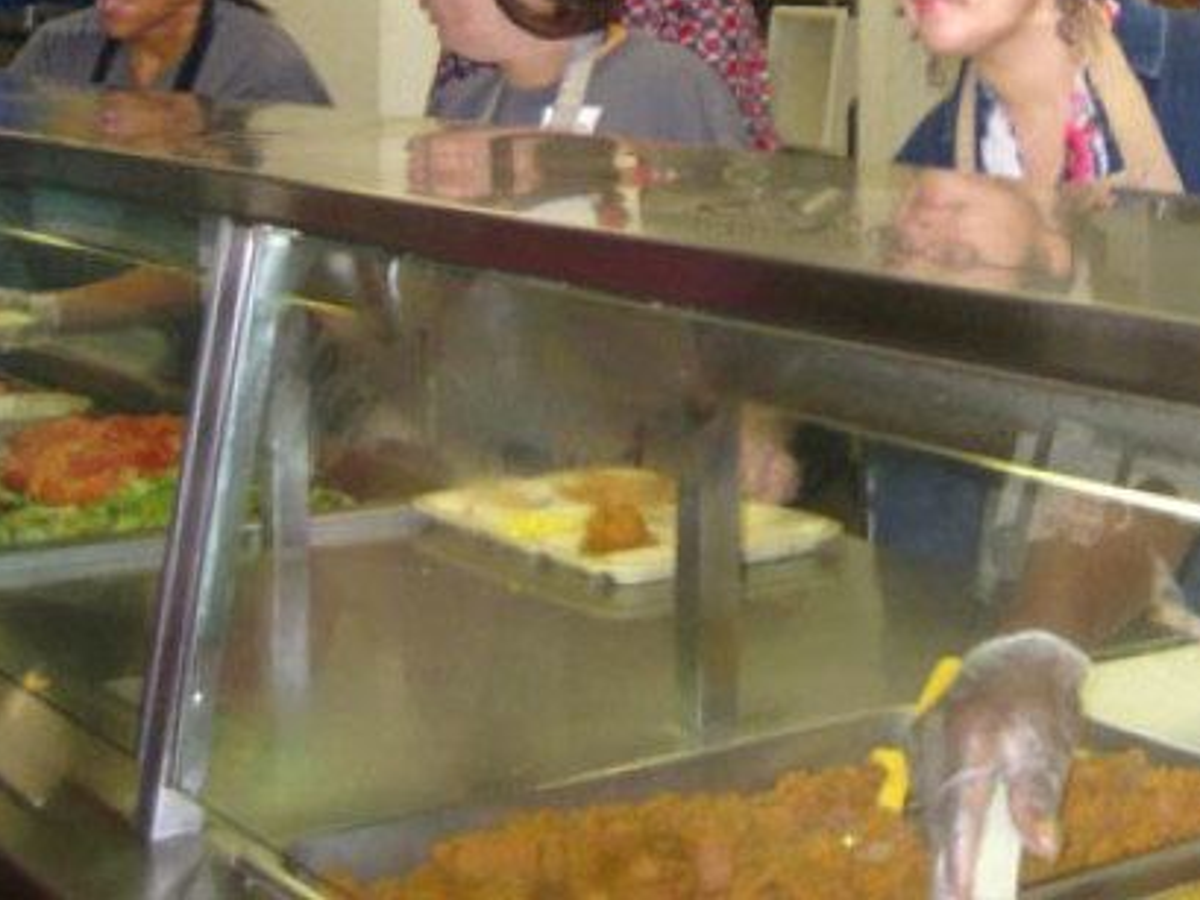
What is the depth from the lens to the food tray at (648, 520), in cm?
180.0
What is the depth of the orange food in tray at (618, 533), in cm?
178.6
